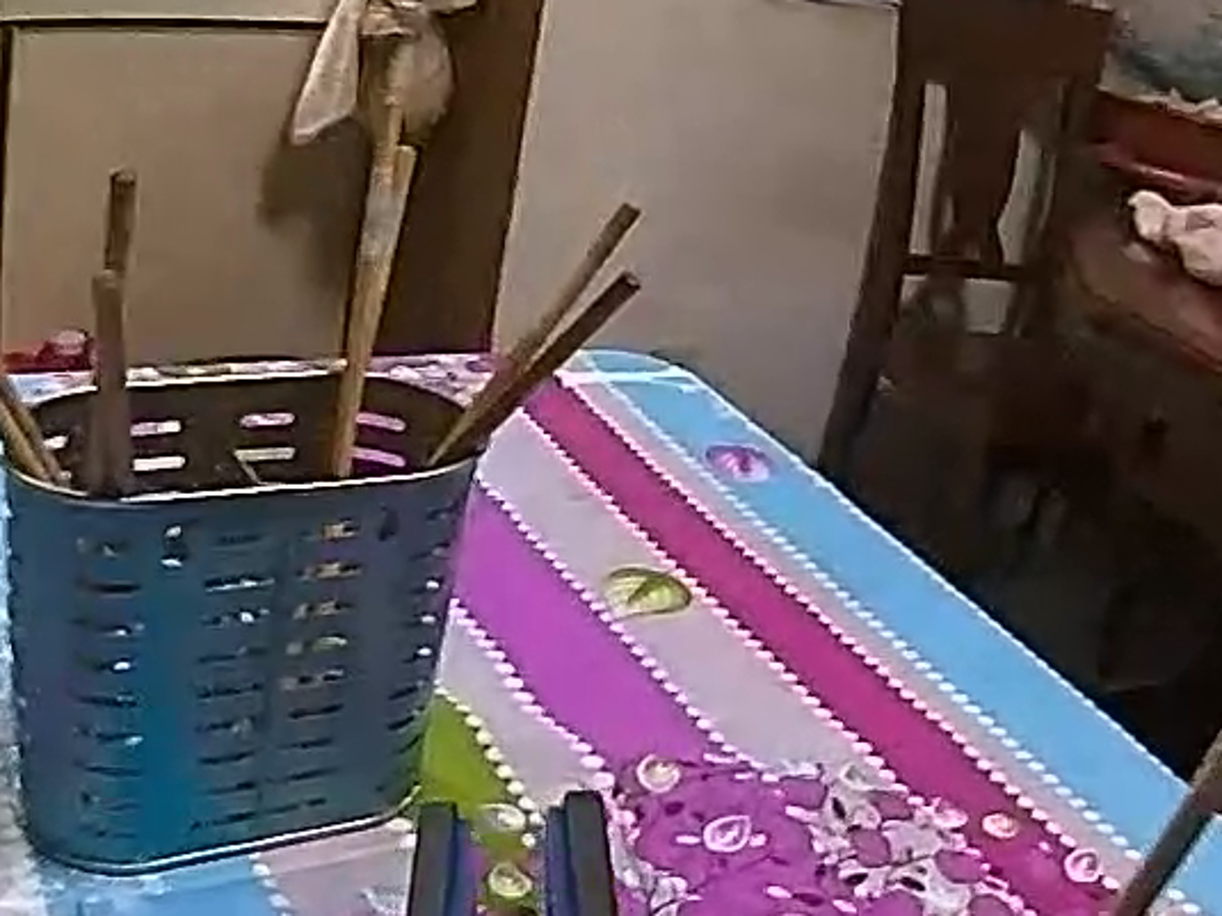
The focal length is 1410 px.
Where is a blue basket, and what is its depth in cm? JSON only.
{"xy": [220, 643], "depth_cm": 42.1}
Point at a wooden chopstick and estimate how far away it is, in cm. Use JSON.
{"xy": [499, 405], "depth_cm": 43.9}
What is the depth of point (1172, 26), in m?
2.151
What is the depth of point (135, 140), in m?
1.760
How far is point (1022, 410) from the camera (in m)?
1.985
